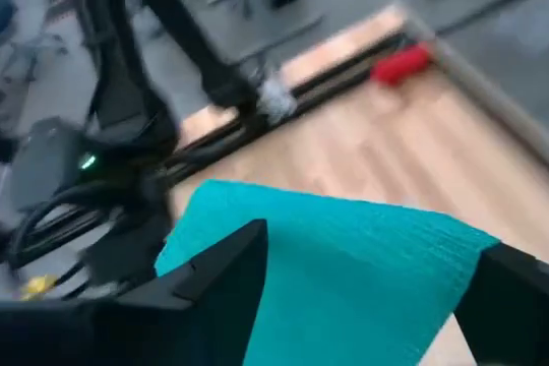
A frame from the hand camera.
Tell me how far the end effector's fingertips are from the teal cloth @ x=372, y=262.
0.013 m
